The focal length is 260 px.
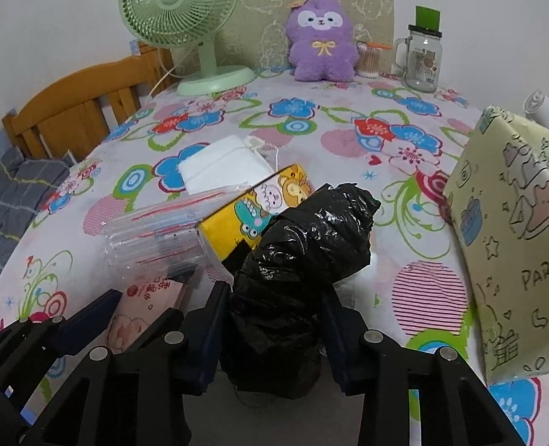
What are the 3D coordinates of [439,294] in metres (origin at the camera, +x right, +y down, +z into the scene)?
(0.108, 0.047, 0.139)

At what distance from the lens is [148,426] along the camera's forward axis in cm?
4.0

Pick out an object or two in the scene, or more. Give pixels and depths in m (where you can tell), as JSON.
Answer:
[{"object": "clear plastic packet", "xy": [154, 242]}, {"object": "yellow cartoon tissue pack", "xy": [258, 204], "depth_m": 0.144}, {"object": "pale yellow gift bag", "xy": [534, 238]}, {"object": "cotton-swab tub", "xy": [369, 60], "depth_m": 0.444}, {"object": "crumpled black plastic bag roll", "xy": [300, 255], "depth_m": 0.104}]

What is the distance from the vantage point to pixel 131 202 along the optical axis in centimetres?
22.9

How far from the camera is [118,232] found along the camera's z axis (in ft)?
0.46

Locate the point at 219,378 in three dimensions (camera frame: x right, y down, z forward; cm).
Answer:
(-2.9, 8.4, 11.8)

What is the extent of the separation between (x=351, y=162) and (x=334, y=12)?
407mm

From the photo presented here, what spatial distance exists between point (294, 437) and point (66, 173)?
3.143 feet

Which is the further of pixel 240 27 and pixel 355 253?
pixel 240 27

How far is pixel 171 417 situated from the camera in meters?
0.04

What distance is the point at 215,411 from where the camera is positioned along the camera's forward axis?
0.10 meters

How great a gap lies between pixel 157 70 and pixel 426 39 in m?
0.63

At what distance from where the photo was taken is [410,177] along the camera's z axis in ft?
0.73

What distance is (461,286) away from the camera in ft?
0.46

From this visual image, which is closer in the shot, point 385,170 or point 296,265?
point 296,265

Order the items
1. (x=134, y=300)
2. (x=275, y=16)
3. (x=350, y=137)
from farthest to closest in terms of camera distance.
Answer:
(x=275, y=16) → (x=350, y=137) → (x=134, y=300)

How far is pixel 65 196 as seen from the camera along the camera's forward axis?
0.26 meters

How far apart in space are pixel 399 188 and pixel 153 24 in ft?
1.48
